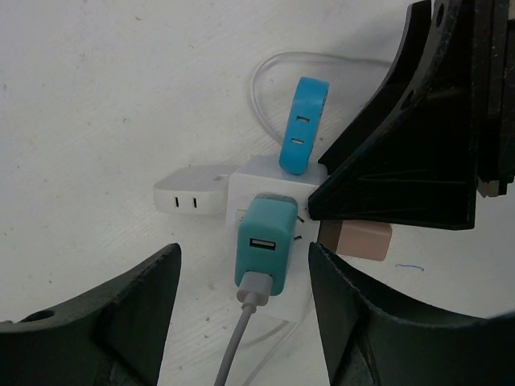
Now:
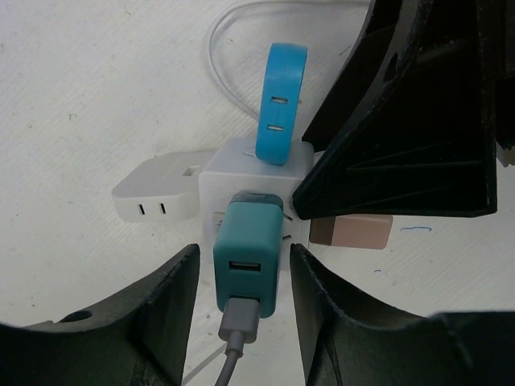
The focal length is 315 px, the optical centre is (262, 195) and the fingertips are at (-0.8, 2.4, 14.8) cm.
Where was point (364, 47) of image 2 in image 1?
[382, 95]
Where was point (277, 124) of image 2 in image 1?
[299, 138]
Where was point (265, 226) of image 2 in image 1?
[282, 216]
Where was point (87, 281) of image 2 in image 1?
[104, 267]
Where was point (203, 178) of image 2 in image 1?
[233, 178]
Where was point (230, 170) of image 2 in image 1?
[256, 174]
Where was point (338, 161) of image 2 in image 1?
[353, 170]
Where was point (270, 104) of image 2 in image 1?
[295, 122]
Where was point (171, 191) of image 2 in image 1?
[204, 189]
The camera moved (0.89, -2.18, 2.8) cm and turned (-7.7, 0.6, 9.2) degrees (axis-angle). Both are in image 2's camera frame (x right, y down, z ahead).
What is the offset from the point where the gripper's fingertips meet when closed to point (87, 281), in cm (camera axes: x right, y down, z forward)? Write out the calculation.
Same point in image 1: (104, 267)
Lens distortion: small
Corrected for the turn = (104, 267) rotated by (7.7, -0.6, -9.2) degrees = (114, 248)
Disparity in y = 248 - 281 = -33 px
Pixels from centre = 248 - 195 = 53 px
Depth = (focal length · move down - pixels from centre · move ahead) / disparity = (315 · (-2.18) - 53 · 2.8) / (-33) = (-686.7 - 148.4) / (-33) = -835.1 / (-33) = 25.3 cm
Right of the camera ≈ -14.3 cm
Down from the camera ≈ 7.0 cm
Offset = (right, down, depth) - fingertips = (-14.3, 7.0, 25.3) - (-0.8, 2.4, 14.8) = (-13.5, 4.6, 10.5) cm
Between the fingers? no
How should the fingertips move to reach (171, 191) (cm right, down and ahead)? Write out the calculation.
Same point in image 1: (204, 189)
Lens distortion: small
Corrected for the turn = (204, 189) rotated by (7.7, -0.6, -9.2) degrees = (196, 156)
Disparity in y = 156 - 191 = -35 px
Pixels from centre = 156 - 195 = -39 px
Depth = (focal length · move down - pixels from centre · move ahead) / disparity = (315 · (-2.18) - (-39) · 2.8) / (-35) = (-686.7 - (-109.2)) / (-35) = -577.5 / (-35) = 16.5 cm
Right of the camera = (x - centre x) · depth / focal length = (171 - 262) · 16.5 / 315 = -4.8 cm
Down from the camera = (y - centre y) · depth / focal length = (191 - 195) · 16.5 / 315 = -0.2 cm
Offset = (right, down, depth) - fingertips = (-4.8, -0.2, 16.5) - (-0.8, 2.4, 14.8) = (-4.0, -2.6, 1.7) cm
Between the fingers? no
